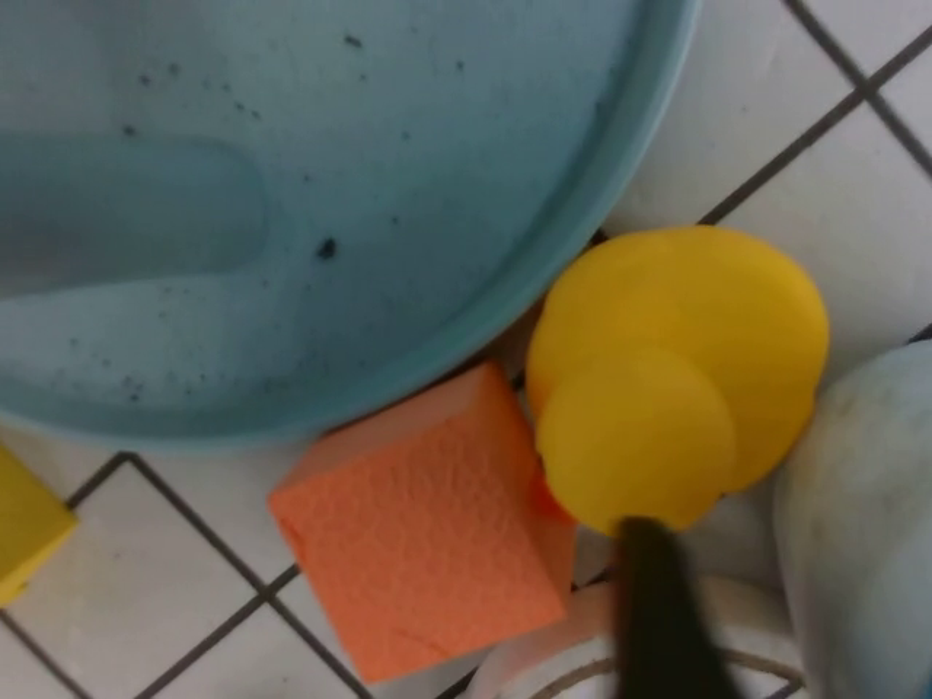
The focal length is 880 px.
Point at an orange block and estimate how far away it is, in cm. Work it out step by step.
Location: (423, 542)
Edges: (375, 415), (483, 649)
Size in the image = sqrt((483 - 375)**2 + (649 - 415)**2) = 258 px
Physical size ~ 4.4 cm
Distance = focal length * physical size / size in the image = 880 * 4.4 / 258 = 15.0 cm
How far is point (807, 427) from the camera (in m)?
0.14
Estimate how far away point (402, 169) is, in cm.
16.9
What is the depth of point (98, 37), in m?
0.17
